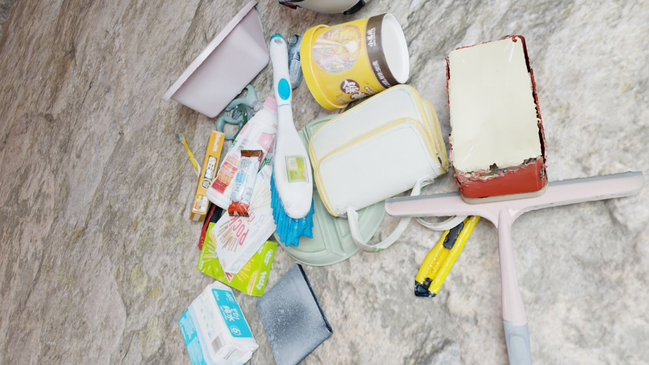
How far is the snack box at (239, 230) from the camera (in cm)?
71.0
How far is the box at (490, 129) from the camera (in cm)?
47.5
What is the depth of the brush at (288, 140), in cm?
65.4
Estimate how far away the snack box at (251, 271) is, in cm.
75.4
